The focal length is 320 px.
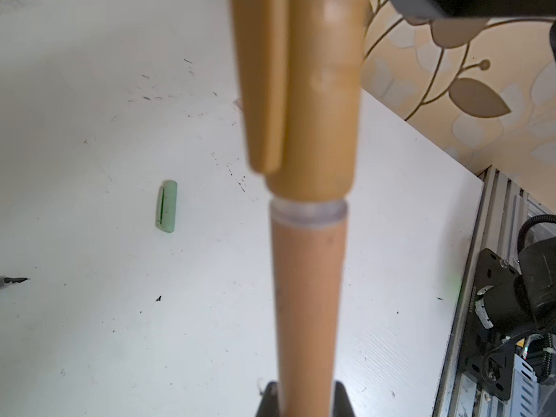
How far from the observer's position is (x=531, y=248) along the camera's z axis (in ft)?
1.156

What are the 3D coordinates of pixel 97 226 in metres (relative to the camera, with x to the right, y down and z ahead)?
(-0.176, 0.017, 0.333)

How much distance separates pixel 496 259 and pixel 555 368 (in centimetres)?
15.0

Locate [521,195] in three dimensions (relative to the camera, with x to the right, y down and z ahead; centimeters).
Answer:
(47.0, -2.4, 58.1)

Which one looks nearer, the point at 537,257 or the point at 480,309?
the point at 537,257

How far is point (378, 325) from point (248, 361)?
0.155 m

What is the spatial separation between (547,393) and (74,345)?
1.738ft

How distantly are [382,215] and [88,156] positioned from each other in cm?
36.8

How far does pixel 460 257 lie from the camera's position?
0.454 metres

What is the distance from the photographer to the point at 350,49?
0.043m

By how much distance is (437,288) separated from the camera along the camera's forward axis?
0.413 m

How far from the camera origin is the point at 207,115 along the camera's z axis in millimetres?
448

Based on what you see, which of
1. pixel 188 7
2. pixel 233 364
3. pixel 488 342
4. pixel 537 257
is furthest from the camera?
pixel 188 7

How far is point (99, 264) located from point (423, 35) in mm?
586

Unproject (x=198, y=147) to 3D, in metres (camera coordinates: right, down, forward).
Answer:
(-0.098, -0.071, 0.416)

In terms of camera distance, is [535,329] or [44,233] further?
[535,329]

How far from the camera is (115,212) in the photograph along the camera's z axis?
34.5 centimetres

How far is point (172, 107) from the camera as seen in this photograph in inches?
17.23

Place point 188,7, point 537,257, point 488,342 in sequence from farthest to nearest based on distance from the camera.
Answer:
point 188,7 > point 488,342 > point 537,257

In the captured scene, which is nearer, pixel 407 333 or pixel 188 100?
pixel 407 333

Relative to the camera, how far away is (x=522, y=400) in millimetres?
360

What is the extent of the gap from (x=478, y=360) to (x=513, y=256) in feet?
0.694

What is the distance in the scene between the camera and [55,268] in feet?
0.997
